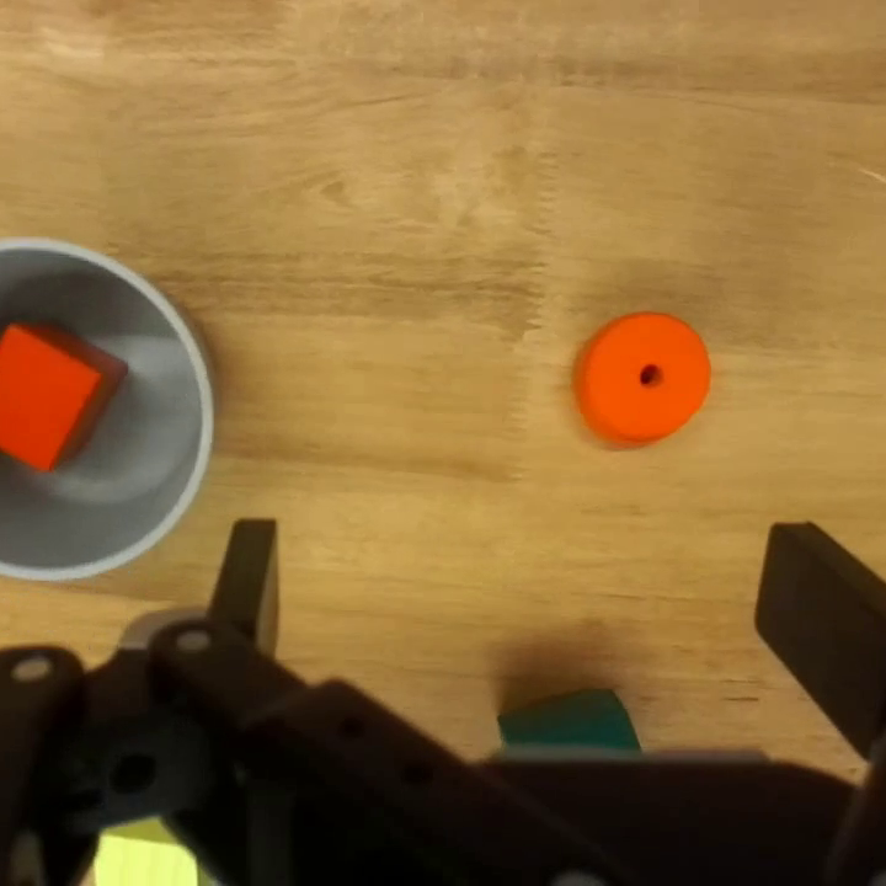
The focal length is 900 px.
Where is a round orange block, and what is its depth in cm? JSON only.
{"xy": [646, 394], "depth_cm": 26.5}
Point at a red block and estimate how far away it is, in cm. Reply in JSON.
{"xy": [31, 394], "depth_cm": 24.4}
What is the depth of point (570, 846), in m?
0.074
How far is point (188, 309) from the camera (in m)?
0.278
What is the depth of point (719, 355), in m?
0.284
